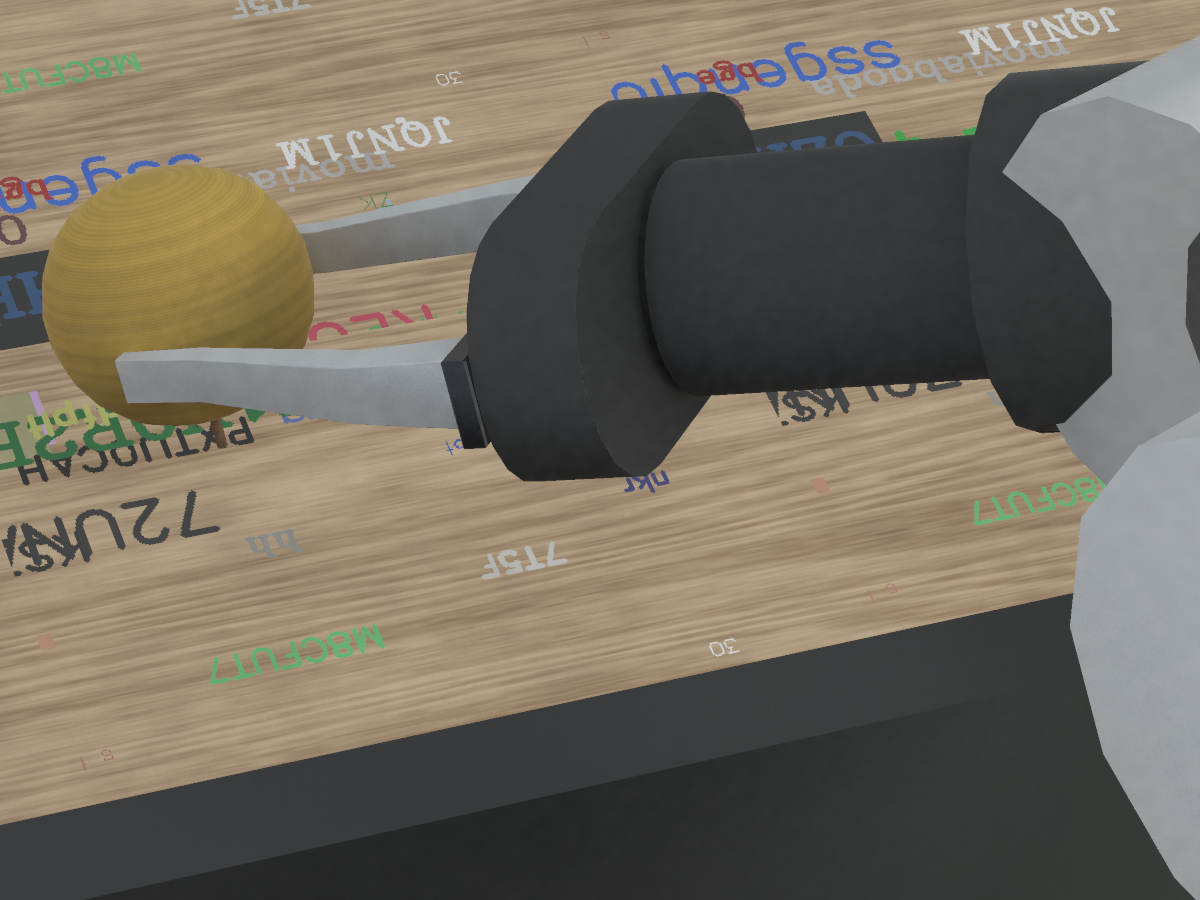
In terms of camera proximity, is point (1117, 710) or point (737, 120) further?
point (737, 120)

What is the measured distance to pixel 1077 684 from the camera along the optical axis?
33.06 inches

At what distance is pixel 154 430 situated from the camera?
1.99 meters

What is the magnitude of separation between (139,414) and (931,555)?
1.08 m

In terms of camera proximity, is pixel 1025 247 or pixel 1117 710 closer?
pixel 1117 710

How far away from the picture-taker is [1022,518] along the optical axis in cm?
202.7

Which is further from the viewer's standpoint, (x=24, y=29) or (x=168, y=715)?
(x=24, y=29)

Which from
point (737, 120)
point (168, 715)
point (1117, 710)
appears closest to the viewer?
point (1117, 710)

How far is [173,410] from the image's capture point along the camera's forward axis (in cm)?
95.7

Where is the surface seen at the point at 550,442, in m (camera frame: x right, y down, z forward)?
(-0.010, -0.002, 0.886)

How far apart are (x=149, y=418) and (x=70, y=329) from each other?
0.092 feet

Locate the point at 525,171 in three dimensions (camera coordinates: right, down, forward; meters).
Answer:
(-0.038, -0.141, 2.133)

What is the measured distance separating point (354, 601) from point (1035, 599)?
0.32m

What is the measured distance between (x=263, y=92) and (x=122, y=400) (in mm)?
1200

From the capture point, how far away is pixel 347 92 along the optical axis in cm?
215.2

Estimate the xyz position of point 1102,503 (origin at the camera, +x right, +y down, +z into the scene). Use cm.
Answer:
(7.5, 0.8, 63.3)

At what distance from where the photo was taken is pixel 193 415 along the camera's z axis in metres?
0.96

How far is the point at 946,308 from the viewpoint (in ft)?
2.87

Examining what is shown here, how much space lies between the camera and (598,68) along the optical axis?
7.185ft

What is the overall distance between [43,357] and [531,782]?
4.050 feet

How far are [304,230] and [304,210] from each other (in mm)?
1105

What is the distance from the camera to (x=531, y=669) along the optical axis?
192.3 centimetres

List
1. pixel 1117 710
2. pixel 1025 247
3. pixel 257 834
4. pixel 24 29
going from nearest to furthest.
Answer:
pixel 1117 710 < pixel 257 834 < pixel 1025 247 < pixel 24 29
